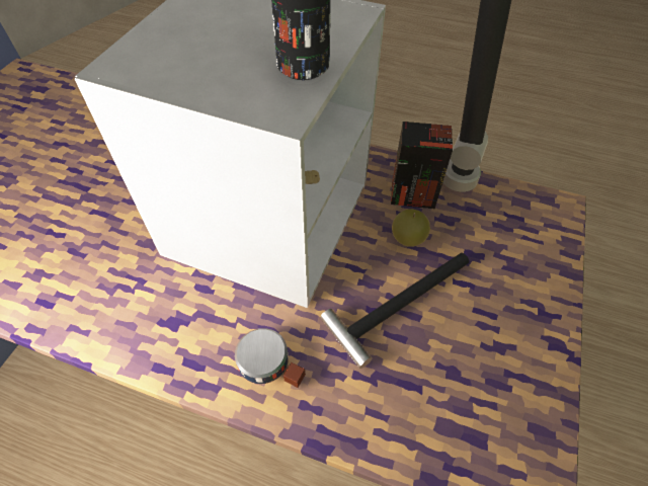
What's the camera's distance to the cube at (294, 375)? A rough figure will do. Approximately 29 inches.
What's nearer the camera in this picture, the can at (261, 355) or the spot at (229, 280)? It's the can at (261, 355).
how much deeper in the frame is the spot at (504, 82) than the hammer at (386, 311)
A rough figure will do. By about 66 inches.
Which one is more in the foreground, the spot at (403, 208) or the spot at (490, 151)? Looks like the spot at (403, 208).
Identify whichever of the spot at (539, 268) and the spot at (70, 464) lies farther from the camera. The farther one is the spot at (70, 464).
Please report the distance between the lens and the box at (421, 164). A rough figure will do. 35 inches from the camera.
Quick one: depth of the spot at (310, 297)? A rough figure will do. 33 inches, roughly.
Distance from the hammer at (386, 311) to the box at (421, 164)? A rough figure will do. About 11 inches.
